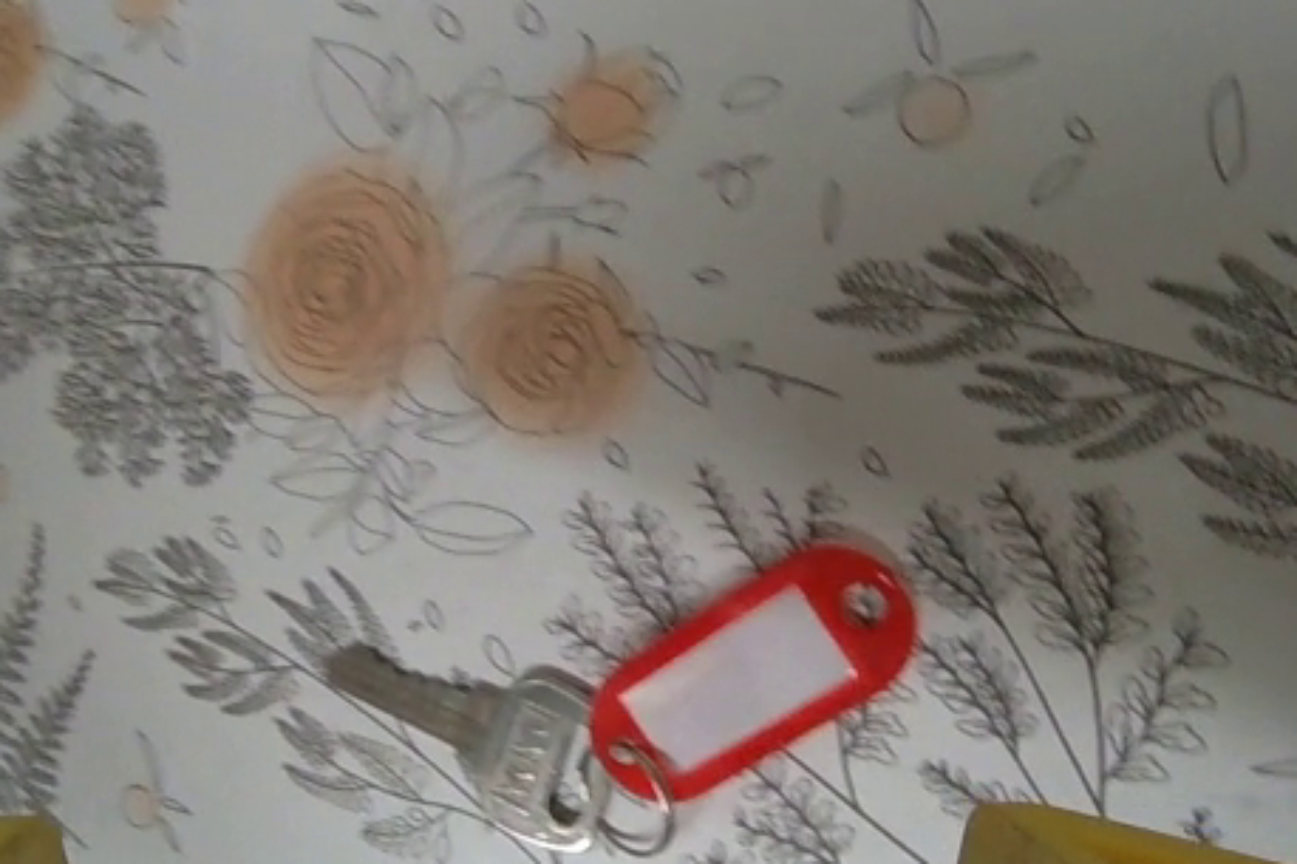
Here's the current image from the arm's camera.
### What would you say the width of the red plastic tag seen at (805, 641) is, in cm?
2.1 cm

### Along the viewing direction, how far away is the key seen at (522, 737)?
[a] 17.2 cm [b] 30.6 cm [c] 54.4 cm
[a]

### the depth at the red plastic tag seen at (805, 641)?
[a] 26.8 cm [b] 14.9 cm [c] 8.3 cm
[b]

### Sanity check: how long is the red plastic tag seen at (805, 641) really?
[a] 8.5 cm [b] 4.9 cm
[b]

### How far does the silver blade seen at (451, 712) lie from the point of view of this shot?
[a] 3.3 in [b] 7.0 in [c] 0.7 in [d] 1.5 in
[b]

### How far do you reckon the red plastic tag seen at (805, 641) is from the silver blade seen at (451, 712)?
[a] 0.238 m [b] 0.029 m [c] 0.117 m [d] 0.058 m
[d]

